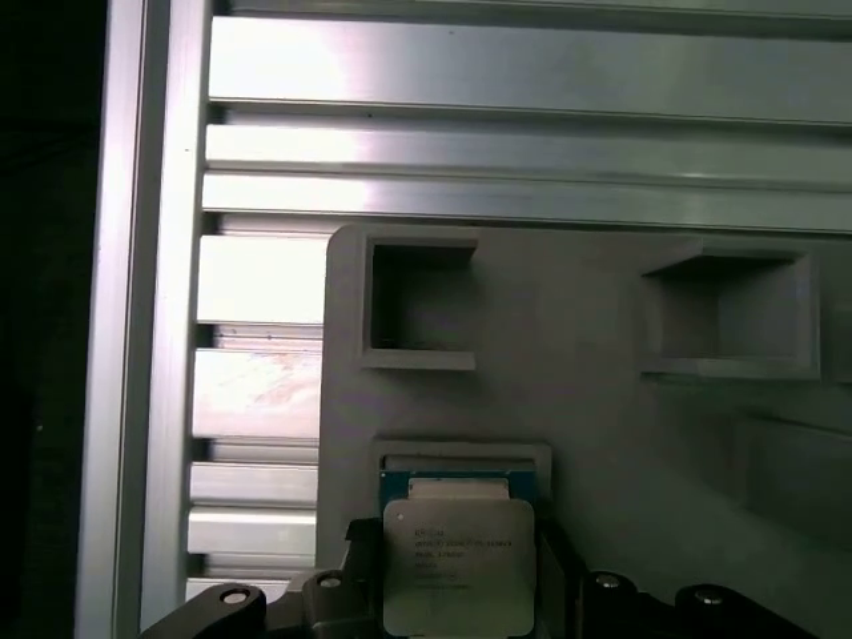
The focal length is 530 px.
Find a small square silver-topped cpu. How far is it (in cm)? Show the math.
Position in the image: (459, 555)
Edges: (388, 567), (535, 567)
Span in the image = 535 - 388 = 147 px
True span: about 4.1 cm
Distance from the camera = focal length * true span / span in the image = 530 * 4.1 / 147 = 14.8 cm
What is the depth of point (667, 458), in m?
0.179
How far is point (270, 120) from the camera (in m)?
0.191
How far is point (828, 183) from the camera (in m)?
0.191
